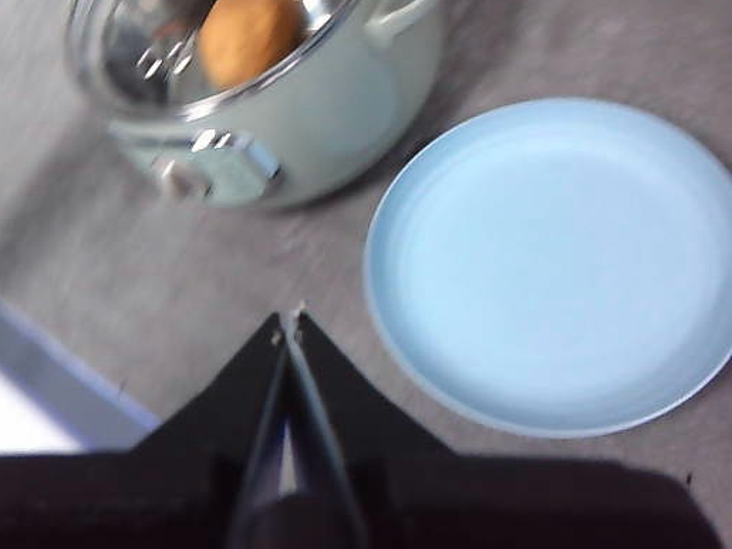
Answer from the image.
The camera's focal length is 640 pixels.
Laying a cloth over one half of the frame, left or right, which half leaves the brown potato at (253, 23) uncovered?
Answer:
right
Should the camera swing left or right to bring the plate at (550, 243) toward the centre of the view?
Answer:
right
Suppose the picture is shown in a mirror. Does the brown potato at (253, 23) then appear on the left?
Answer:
no
